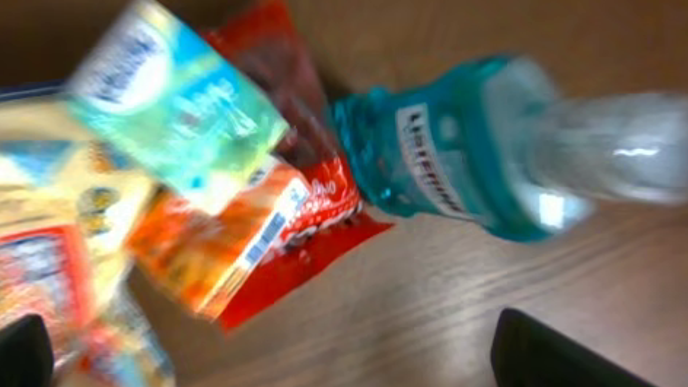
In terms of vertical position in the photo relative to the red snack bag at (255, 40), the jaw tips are further down.
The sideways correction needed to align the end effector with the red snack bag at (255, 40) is 0.9 cm left.
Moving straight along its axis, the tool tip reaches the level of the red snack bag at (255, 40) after 16.1 cm.
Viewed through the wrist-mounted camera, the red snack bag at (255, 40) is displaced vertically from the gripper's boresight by 2.8 cm up.
